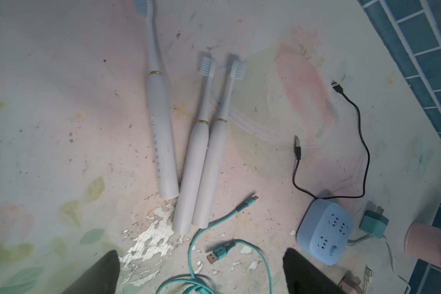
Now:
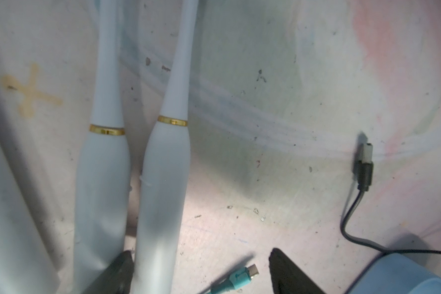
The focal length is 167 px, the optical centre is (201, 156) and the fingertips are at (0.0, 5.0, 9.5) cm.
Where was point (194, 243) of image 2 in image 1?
[229, 181]
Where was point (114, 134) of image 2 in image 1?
[204, 122]
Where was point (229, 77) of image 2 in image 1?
[244, 109]
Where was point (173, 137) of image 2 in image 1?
[221, 126]
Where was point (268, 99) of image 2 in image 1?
[258, 118]
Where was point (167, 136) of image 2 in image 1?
[219, 125]
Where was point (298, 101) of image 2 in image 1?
[269, 120]
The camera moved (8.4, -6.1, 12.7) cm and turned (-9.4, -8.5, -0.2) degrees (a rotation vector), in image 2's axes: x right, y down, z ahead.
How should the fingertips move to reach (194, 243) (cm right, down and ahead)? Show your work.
Same point in image 1: (229, 181)
Lens distortion: small
Corrected for the turn = (229, 181) rotated by (9.4, 8.5, 0.2) degrees = (255, 154)
Parallax in y = 154 - 243 = -89 px
Pixels from centre = 154 - 156 = -2 px
Depth = (focal length · move down - pixels from centre · move ahead) / parallax = (167 · (-6.1) - (-2) · 12.7) / (-89) = (-1018.7 - (-25.4)) / (-89) = -993.3 / (-89) = 11.2 cm
Right of the camera ≈ -0.4 cm
Down from the camera ≈ 5.4 cm
Offset = (right, down, depth) - fingertips = (-0.4, 5.4, 11.2) - (0.0, 5.0, 9.5) = (-0.4, 0.4, 1.7) cm
Between the fingers? maybe
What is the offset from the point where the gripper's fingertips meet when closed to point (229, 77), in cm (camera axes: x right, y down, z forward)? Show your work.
Same point in image 1: (244, 109)
Lens distortion: small
Corrected for the turn = (244, 109) rotated by (9.4, 8.5, 0.2) degrees = (276, 74)
Parallax in x = 276 - 229 = 47 px
Pixels from centre = 276 - 201 = 75 px
Depth = (focal length · move right - pixels from centre · move ahead) / parallax = (167 · 8.4 - 75 · 12.7) / 47 = (1402.8 - 952.5) / 47 = 450.3 / 47 = 9.6 cm
Right of the camera ≈ 1.6 cm
Down from the camera ≈ -4.2 cm
Offset = (right, down, depth) - fingertips = (1.6, -4.2, 9.6) - (0.0, 5.0, 9.5) = (1.6, -9.2, 0.1) cm
Between the fingers? no
